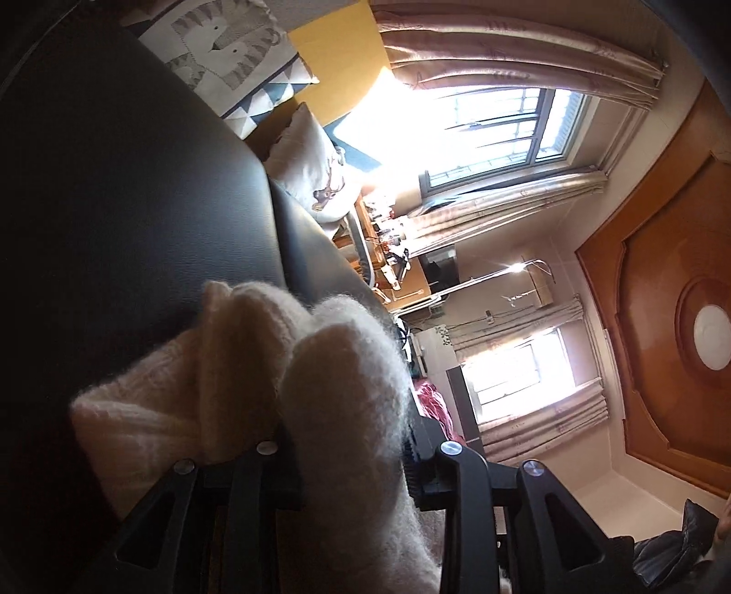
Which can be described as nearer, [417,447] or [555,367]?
[417,447]

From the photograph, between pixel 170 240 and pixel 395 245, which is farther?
pixel 395 245

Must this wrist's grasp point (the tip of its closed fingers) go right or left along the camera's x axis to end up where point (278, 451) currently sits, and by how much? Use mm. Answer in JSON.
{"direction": "left", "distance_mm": 25}

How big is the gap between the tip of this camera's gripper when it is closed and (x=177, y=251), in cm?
12.9

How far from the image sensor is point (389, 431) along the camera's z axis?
0.252 feet

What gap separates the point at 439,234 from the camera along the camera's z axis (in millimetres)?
1964

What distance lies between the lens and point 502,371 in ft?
10.50

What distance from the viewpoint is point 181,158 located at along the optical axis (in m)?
0.15

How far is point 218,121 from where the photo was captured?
0.691ft

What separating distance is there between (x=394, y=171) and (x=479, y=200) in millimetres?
739

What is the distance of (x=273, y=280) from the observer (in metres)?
0.25

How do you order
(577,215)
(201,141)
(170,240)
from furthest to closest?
1. (577,215)
2. (201,141)
3. (170,240)

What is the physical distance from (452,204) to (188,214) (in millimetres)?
2020

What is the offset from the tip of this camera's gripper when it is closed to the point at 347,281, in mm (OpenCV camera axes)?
(-23, -107, 420)

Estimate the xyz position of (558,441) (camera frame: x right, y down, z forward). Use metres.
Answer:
(2.530, 1.563, 2.660)

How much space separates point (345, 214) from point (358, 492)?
1.10 metres

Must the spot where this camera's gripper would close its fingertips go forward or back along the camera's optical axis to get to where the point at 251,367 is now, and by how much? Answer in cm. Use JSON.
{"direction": "back", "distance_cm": 2.7}

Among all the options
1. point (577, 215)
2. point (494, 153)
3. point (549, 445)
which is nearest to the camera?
point (494, 153)

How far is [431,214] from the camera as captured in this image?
73.67 inches

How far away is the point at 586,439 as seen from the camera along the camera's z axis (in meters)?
2.50

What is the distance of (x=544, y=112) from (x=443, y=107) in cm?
74.0

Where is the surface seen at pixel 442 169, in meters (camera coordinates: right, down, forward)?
(0.608, -1.088, 1.775)

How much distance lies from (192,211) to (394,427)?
18.0 centimetres

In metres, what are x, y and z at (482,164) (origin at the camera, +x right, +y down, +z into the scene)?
(0.953, -1.199, 1.791)

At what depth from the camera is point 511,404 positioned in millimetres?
3093

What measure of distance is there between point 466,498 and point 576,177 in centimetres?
262.7
